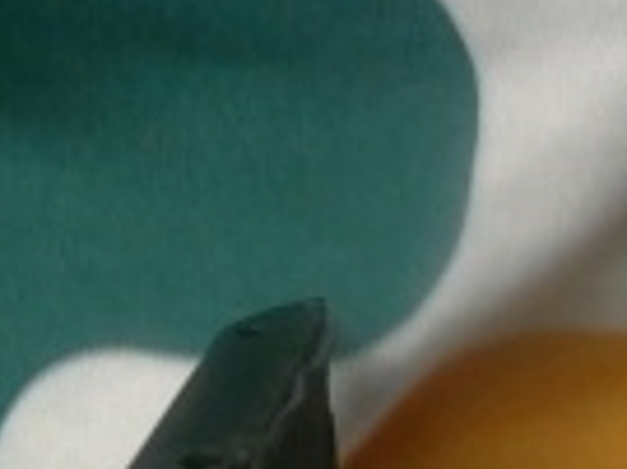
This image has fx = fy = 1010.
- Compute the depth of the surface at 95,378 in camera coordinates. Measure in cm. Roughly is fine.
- 14 cm
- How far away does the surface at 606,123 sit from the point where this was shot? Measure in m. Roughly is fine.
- 0.13 m
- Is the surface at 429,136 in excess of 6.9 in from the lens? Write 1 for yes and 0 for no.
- 0
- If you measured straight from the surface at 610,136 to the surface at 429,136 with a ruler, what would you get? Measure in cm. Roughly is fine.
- 2 cm
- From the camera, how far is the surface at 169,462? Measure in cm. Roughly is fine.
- 7 cm
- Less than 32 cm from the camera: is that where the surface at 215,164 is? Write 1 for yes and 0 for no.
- 1
